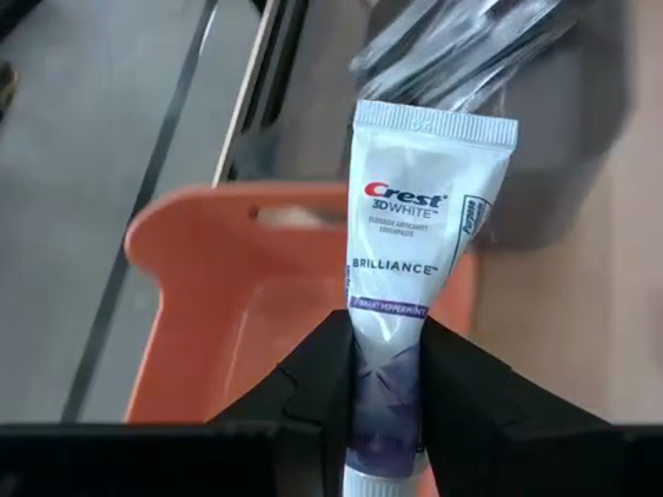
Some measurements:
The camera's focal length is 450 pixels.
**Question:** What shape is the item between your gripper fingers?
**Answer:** It is a long tube with a wide, flat crimped end that narrows toward a round cap.

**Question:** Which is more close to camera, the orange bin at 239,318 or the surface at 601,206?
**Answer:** the surface at 601,206

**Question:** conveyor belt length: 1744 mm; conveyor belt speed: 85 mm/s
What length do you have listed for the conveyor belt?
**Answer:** 1744 mm

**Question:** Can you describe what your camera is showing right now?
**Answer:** Black gripper fingers are holding a small white and purple tube of Crest toothpaste, with an orange bin, a dark grey container with clear plastic wrapping and a light brown surface blurred behind it.

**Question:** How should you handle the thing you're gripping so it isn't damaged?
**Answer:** Hold it with gentle, steady pressure, since squeezing a soft tube too hard could burst it or force out its contents.

